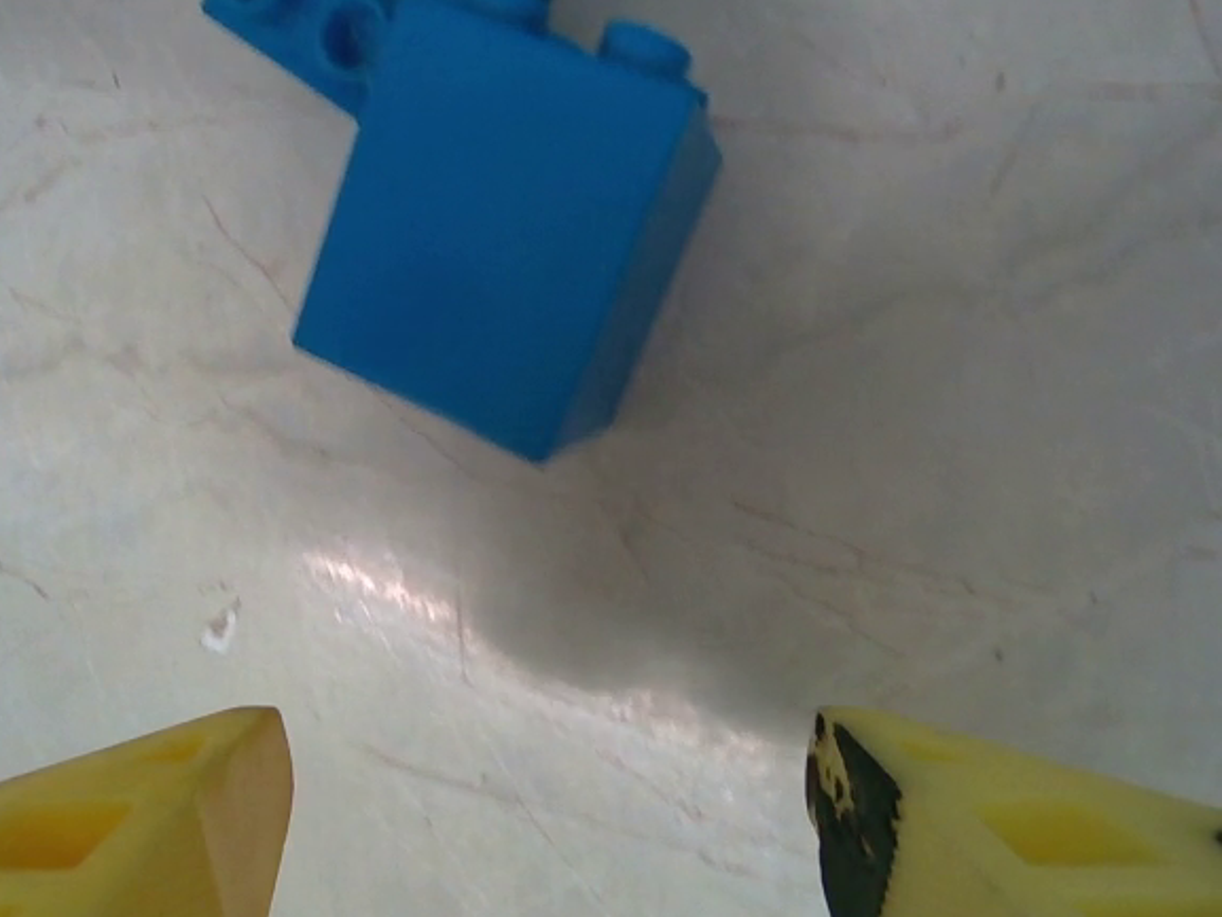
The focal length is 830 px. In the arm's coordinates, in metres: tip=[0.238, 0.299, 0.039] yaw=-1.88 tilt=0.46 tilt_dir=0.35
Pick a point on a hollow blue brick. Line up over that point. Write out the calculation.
Hollow blue brick: at (528, 185)
Going straight down, the gripper lands at: (602, 665)
Error right in the picture ≈ 0.000 m
Error up in the picture ≈ 0.061 m
Picture right, in the arm's axes = (cos(yaw), sin(yaw)) = (cos(-1.88), sin(-1.88)) = (-0.304, -0.953)
Picture up, in the arm's axes = (-sin(yaw), cos(yaw)) = (0.953, -0.304)
Move = error right · picture right + error up · picture up = 0.000 · (-0.304, -0.953) + 0.061 · (0.953, -0.304) = (0.058, -0.019) m
New position = tip + move = (0.238, 0.299) + (0.058, -0.019) = (0.296, 0.280) m
Distance to move = √(0.058² + (-0.019)²) = 0.061 m
Lined up already (within 0.02 m)? 0.061 ≥ 0.02, so no
